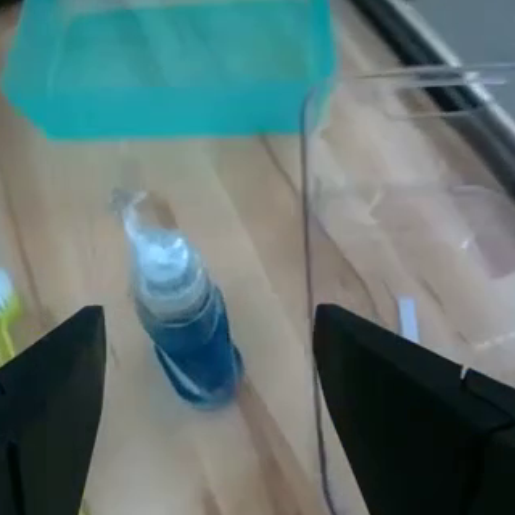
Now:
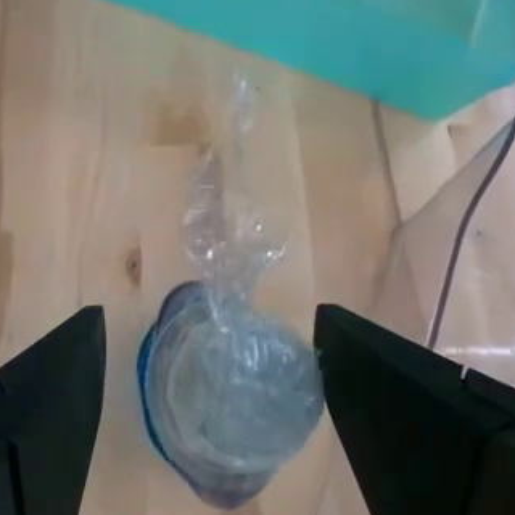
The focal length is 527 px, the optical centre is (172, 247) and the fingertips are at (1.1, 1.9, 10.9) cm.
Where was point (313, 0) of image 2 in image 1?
[188, 93]
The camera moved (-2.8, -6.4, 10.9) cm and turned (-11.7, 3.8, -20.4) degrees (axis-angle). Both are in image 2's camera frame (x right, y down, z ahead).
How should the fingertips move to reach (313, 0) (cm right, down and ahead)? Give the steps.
Match in image 1: (188, 93)
Lens distortion: small
Corrected for the turn = (188, 93) rotated by (11.7, -3.8, 20.4) degrees = (231, -19)
Shift in x = 231 - 313 = -82 px
Pixels from centre = 231 - 172 = 59 px
Depth = (focal length * move right - pixels from centre * move ahead) / shift = (527 * (-2.8) - 59 * 10.9) / (-82) = (-1475.6 - 643.1) / (-82) = -2118.7 / (-82) = 25.8 cm
Right of the camera = (x - centre x) * depth / focal length = (313 - 172) * 25.8 / 527 = 6.9 cm
Down from the camera = (y - centre y) * depth / focal length = (0 - 247) * 25.8 / 527 = -12.1 cm
From the fingertips = (right, down, depth) - fingertips = (6.9, -12.1, 25.8) - (1.1, 1.9, 10.9) = (5.8, -14.0, 14.9) cm
Would the fingertips close on that exact spot? no
